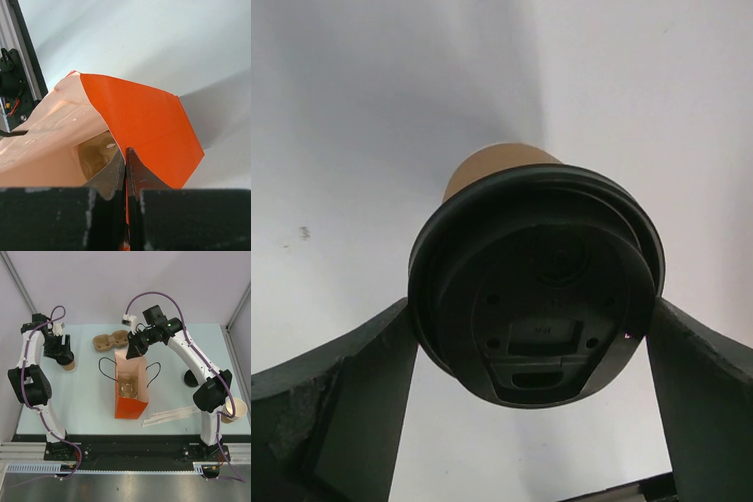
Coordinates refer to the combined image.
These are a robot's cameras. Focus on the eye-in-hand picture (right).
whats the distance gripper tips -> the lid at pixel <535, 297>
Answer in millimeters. 23 millimeters.
